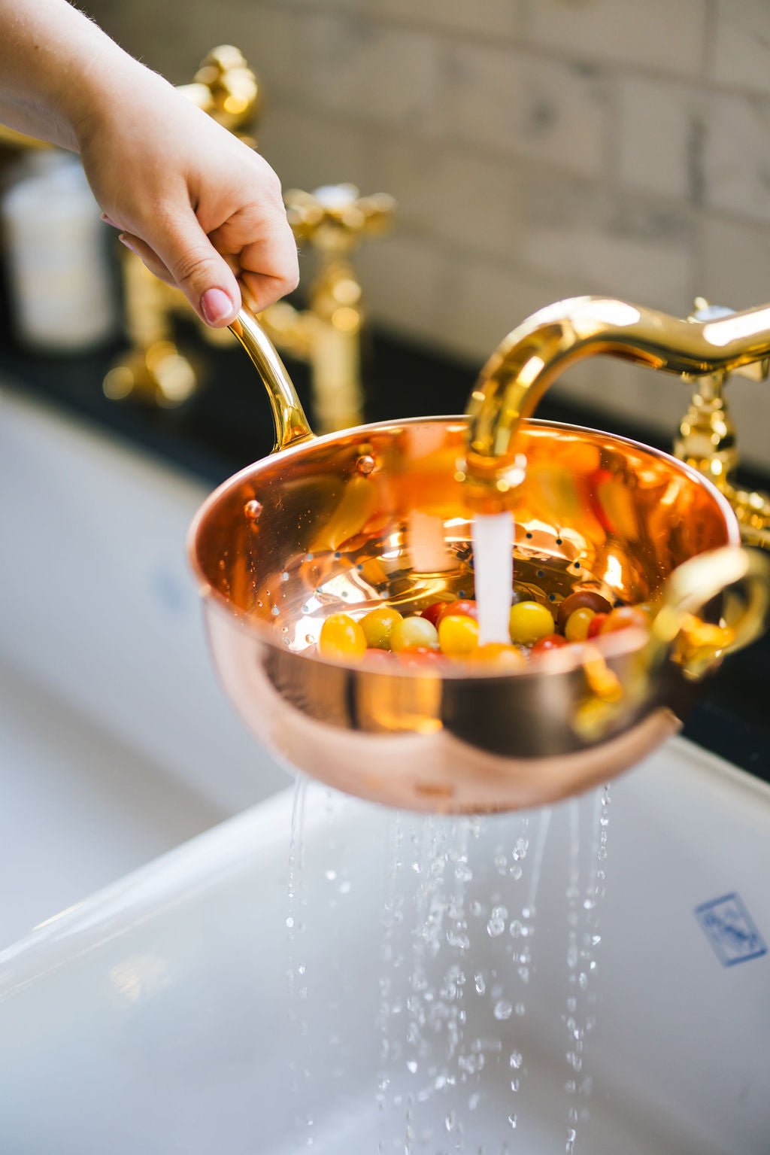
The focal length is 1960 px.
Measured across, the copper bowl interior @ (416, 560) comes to 21 cm.
